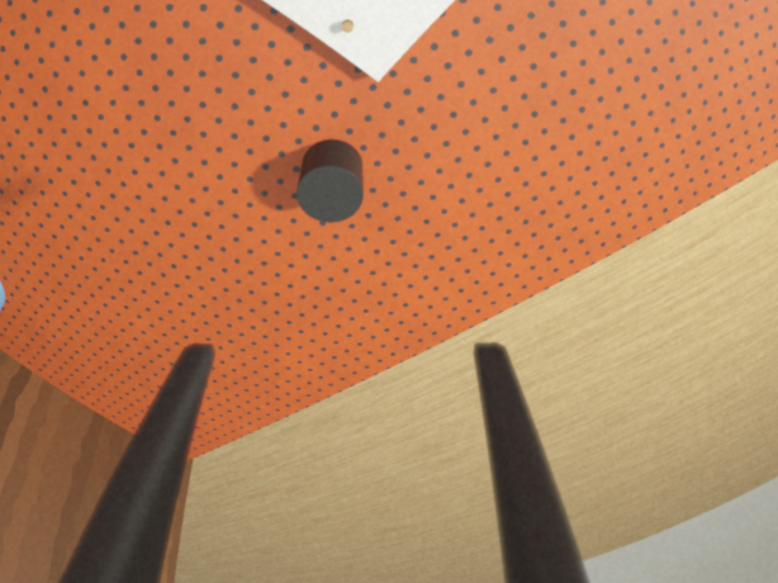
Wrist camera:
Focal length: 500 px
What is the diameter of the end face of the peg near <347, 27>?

About 0.7 centimeters

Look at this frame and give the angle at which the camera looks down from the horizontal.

About 47 degrees

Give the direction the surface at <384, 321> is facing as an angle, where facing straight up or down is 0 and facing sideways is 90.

About 0 degrees

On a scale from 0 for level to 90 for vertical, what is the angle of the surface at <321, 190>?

About 0 degrees

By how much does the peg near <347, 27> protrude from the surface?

About 0.9 centimeters

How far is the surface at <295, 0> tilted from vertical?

About 90 degrees

